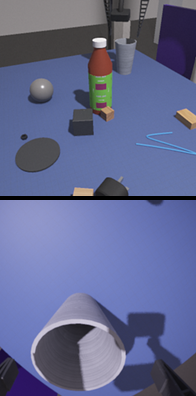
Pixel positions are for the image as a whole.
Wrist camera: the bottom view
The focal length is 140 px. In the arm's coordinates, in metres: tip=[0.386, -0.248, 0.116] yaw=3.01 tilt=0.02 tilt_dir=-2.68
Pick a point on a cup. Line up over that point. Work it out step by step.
Cup: pixel (78, 346)
Going straight down, the gripper lands at: (83, 302)
Error right in the image ~ -0.007 m
Error up in the image ~ -0.039 m
Image right, in the arm's axes = (cos(yaw), sin(yaw)) = (cos(3.01), sin(3.01)) = (-0.991, 0.131)
Image up, in the arm's axes = (-sin(yaw), cos(yaw)) = (-0.131, -0.991)
Move = error right * image right + error up * image up = -0.007 * (-0.991, 0.131) + (-0.039) * (-0.131, -0.991) = (0.012, 0.038) m
Goal = tip + move = (0.386, -0.248) + (0.012, 0.038) = (0.398, -0.210) m
Distance to move = sqrt(0.012**2 + 0.038**2) = 0.040 m
Lined up before moving (within 0.02 m)? 0.040 >= 0.02, so no
